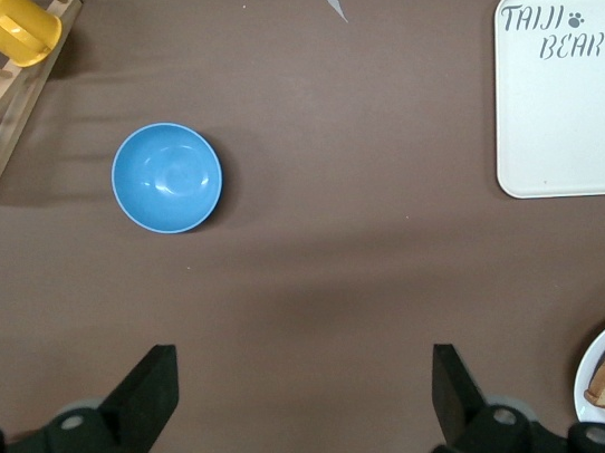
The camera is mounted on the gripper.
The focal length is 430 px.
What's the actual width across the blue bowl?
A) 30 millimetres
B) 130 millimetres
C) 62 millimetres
B) 130 millimetres
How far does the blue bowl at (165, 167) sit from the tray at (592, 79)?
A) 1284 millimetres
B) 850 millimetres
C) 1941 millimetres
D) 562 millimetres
D) 562 millimetres
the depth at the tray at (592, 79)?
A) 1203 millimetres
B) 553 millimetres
B) 553 millimetres
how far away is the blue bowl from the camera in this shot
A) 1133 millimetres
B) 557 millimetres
B) 557 millimetres
